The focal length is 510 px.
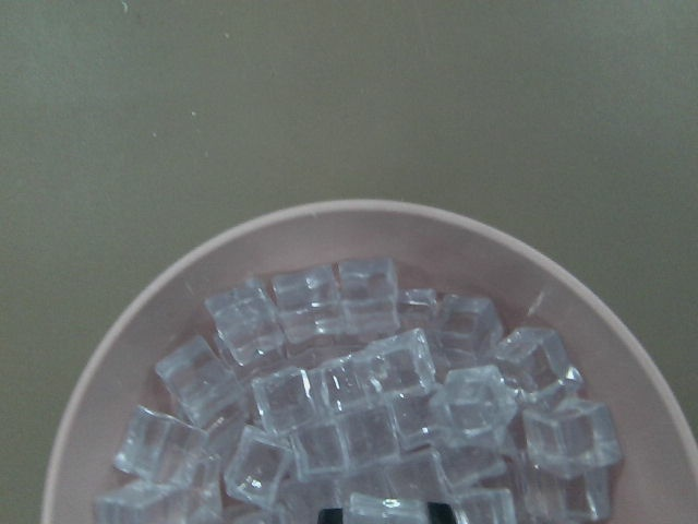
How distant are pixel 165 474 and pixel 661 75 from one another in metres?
0.296

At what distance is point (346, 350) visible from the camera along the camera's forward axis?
8.06 inches

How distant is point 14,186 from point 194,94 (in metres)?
0.118

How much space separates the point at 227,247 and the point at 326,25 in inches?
6.89

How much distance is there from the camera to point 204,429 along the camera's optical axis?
19.6 cm

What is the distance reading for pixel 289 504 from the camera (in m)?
0.199

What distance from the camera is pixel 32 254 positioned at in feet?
0.936

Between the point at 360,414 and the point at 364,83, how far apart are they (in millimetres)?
177

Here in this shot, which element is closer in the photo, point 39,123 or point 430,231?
point 430,231

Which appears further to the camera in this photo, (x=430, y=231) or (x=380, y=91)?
(x=380, y=91)

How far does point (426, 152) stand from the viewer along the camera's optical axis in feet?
0.877

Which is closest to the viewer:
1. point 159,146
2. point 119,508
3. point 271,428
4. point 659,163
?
point 119,508

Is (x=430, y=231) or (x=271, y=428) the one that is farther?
(x=271, y=428)

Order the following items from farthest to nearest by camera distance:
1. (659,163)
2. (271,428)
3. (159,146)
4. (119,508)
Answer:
1. (159,146)
2. (659,163)
3. (271,428)
4. (119,508)

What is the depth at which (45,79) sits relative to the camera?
304mm

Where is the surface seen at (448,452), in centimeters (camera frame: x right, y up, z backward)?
(3.8, -7.2, -19.4)

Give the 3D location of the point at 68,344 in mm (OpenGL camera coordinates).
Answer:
(-152, -43, -274)

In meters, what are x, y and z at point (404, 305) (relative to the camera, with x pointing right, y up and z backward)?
(0.022, -0.016, -0.203)

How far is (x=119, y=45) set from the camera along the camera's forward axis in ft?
0.989

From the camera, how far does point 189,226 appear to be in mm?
277

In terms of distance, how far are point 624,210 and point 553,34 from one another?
3.98 inches

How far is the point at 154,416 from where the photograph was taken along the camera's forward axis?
18.9 cm

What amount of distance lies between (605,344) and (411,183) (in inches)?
5.03
